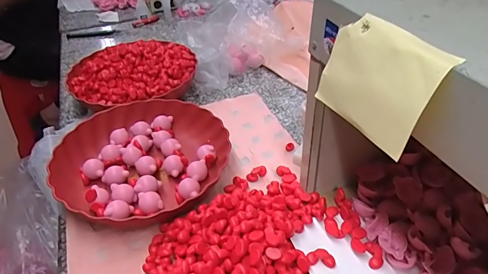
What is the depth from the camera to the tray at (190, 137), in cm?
52.3
